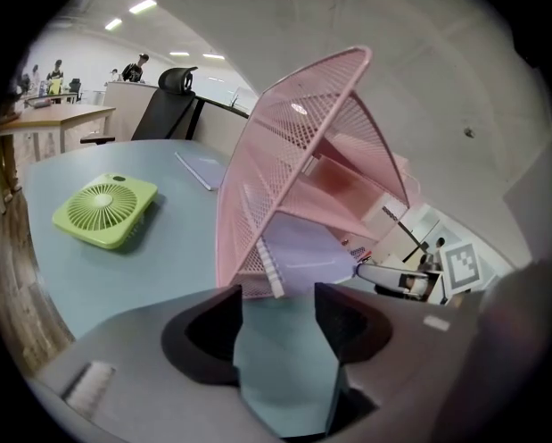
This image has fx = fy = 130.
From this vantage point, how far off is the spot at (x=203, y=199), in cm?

30.6 centimetres

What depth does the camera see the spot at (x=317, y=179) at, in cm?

38.1 centimetres

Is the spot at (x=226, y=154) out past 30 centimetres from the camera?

yes

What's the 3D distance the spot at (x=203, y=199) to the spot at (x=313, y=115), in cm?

31.2 centimetres

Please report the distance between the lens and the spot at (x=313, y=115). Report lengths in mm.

67 millimetres

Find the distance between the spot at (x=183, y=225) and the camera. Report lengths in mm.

218 millimetres

